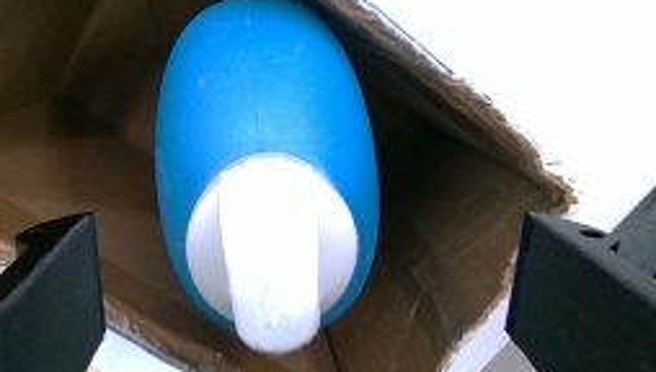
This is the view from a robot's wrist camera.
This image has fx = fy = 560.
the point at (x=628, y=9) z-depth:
30.6 centimeters.
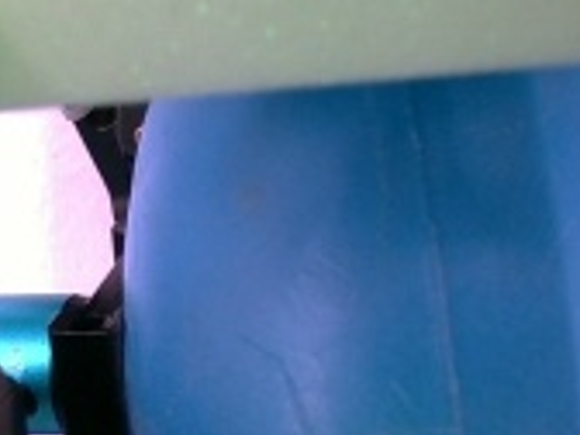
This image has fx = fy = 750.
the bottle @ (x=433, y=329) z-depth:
6.3 centimeters.
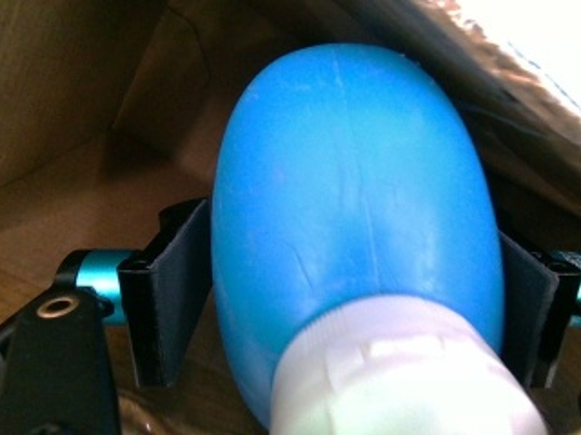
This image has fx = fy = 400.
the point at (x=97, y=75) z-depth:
14.6 centimeters.
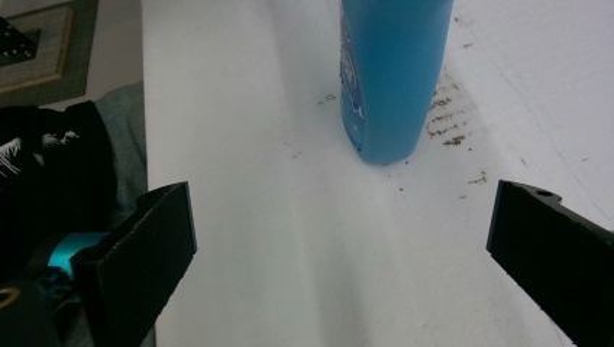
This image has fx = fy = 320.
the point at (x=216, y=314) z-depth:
20.4 centimeters.
